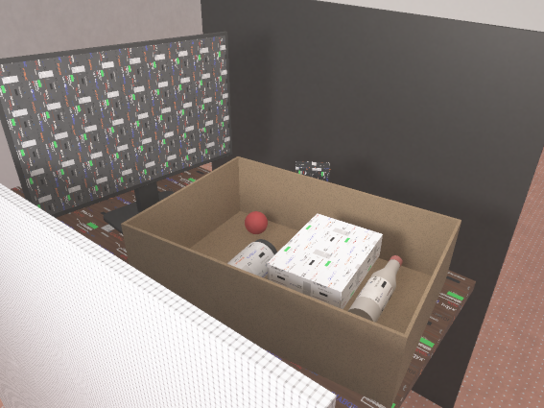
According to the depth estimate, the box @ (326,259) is 35 inches from the camera.
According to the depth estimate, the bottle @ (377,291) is 36 inches from the camera.
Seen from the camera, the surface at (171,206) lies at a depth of 41 inches.
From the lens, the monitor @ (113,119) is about 43 inches away.
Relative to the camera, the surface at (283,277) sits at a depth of 34 inches.
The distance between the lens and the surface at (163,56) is 45 inches.
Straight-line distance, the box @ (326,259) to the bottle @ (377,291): 5 inches.
